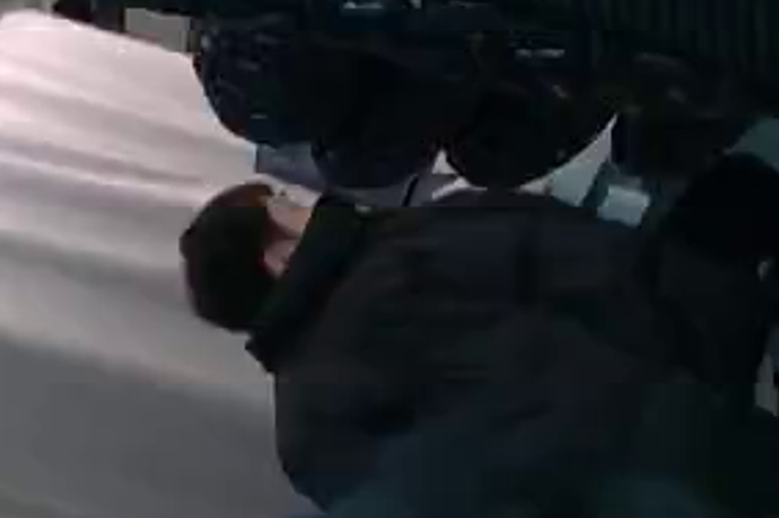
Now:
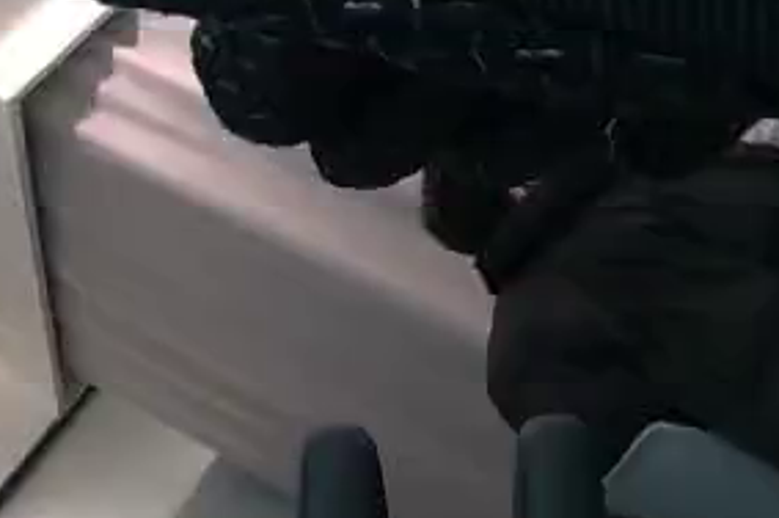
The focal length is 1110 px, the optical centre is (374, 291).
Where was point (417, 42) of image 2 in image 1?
on the gripper
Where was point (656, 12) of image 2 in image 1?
on the gripper
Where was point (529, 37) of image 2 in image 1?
on the gripper
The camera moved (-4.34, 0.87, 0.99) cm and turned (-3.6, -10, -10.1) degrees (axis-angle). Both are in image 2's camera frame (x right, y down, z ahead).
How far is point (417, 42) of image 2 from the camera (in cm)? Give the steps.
Same point in image 1: it moves with the camera, so can't triangulate
Depth ≈ 8.0 cm
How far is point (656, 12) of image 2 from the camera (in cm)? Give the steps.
Same point in image 1: it moves with the camera, so can't triangulate
Depth ≈ 6.9 cm
